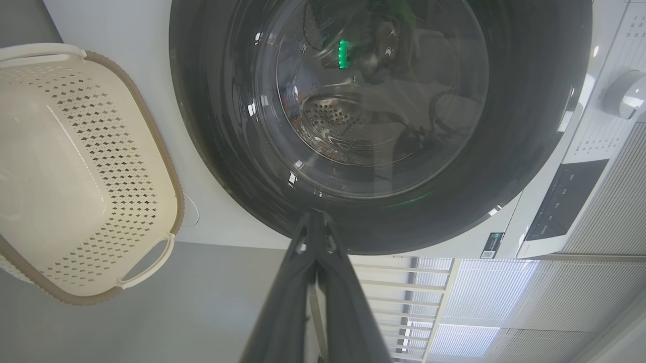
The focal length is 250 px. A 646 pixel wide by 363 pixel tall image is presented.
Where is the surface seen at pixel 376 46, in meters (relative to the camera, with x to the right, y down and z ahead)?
(0.062, -0.154, 0.290)

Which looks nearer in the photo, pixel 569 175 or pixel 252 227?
pixel 569 175

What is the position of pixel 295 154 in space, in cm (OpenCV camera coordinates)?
(-4.3, -3.2, 37.3)

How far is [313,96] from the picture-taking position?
33.6cm

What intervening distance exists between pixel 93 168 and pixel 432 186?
1.774 ft

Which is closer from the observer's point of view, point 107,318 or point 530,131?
point 530,131

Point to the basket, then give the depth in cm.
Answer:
(75,125), 35.9 cm

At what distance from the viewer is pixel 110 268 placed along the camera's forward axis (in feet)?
1.106

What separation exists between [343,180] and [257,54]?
0.680ft

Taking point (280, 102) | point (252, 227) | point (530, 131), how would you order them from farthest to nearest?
1. point (252, 227)
2. point (280, 102)
3. point (530, 131)

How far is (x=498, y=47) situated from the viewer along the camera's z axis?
0.811ft

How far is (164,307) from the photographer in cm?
53.6

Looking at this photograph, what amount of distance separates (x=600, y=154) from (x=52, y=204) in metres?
0.783

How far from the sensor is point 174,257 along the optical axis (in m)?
0.572

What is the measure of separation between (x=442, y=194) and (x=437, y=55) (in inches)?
7.00

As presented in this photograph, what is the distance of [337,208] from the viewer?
37.7 cm

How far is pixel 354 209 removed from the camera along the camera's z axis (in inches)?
14.71

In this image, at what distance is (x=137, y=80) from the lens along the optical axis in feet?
1.131

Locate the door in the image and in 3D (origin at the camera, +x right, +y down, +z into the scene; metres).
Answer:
(529,125), at (0.217, -0.053, 0.254)
